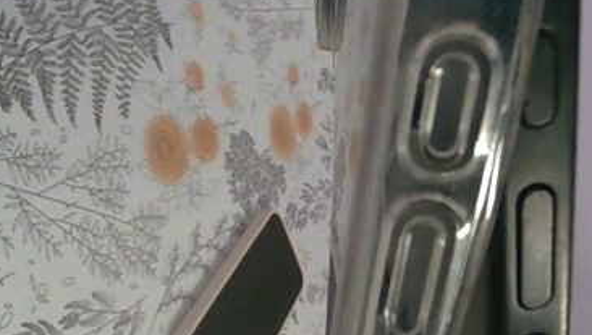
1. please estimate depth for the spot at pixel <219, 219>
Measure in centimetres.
Estimated at 46.0 cm.
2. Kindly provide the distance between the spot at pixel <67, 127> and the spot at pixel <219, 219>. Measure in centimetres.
Around 13.6 cm, point to point.
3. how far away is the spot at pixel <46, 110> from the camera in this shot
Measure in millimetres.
It's 339 mm away.
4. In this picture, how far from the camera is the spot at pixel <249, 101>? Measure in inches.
About 20.1 in.
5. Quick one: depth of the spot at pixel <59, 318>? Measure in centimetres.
The spot at pixel <59, 318> sits about 33.3 cm away.
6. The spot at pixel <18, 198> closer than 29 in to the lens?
yes
